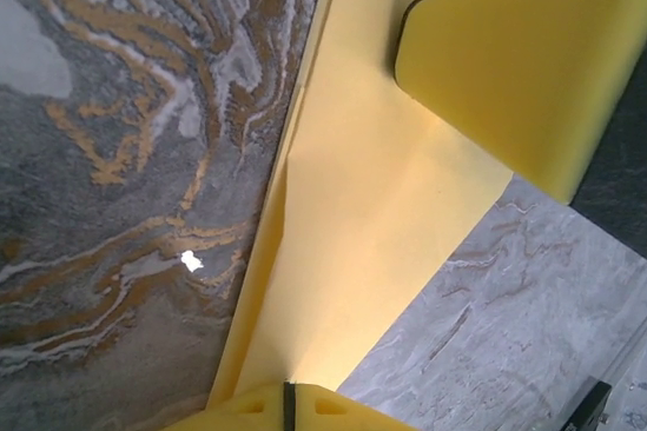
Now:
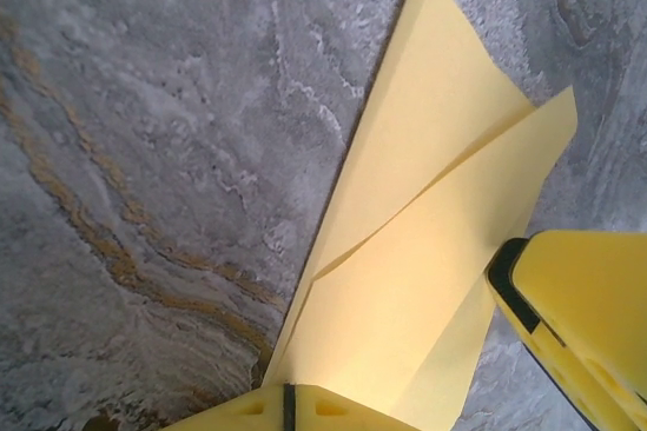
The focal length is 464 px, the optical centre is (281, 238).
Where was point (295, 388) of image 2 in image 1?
on the gripper
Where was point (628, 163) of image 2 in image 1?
out of view
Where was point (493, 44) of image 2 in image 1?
out of view
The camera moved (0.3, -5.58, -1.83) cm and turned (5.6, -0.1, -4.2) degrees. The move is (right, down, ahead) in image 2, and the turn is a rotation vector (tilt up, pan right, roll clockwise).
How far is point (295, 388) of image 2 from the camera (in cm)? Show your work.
In image 1: it moves with the camera, so can't triangulate
Depth by eye ≈ 8.7 cm
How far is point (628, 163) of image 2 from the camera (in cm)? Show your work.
In image 1: out of view, so can't triangulate
Depth by eye ≈ 19.8 cm
